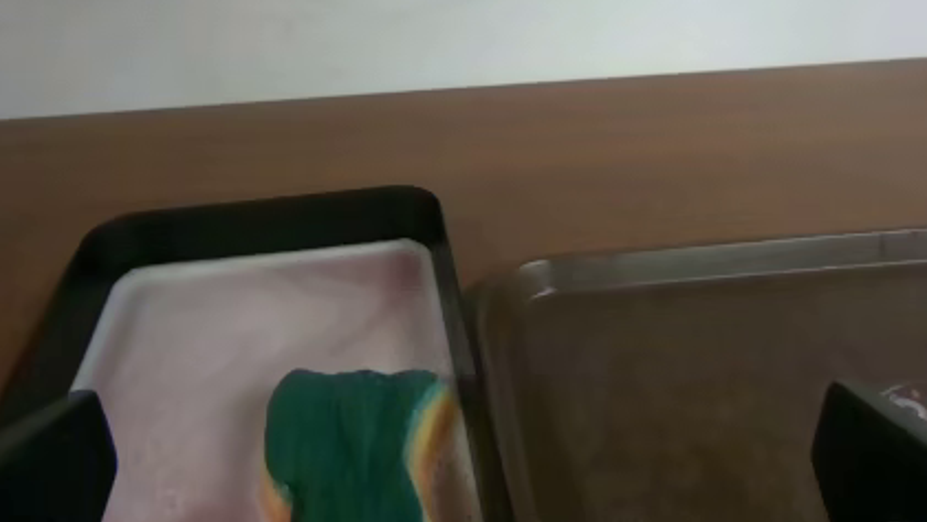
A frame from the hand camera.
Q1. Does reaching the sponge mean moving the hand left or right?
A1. Looks like left.

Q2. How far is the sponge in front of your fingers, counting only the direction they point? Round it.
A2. Approximately 13 centimeters.

